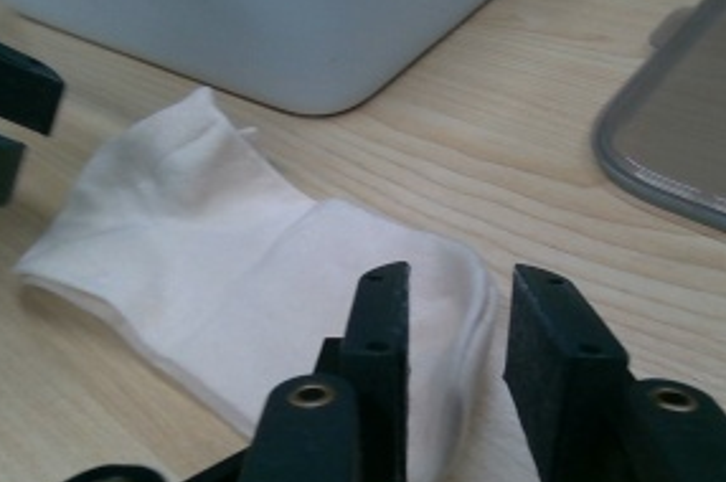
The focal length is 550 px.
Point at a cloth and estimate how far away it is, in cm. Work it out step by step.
Pixel: (189, 247)
Edges: (210, 404), (334, 200)
Apparent size = sqrt((334 - 210)^2 + (404 - 200)^2) = 239 px
True size: about 7.9 cm
Distance from the camera = focal length * true size / apparent size = 550 * 7.9 / 239 = 18.2 cm
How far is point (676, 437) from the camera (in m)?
0.065
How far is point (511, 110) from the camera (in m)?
0.243
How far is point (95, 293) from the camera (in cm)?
17.9
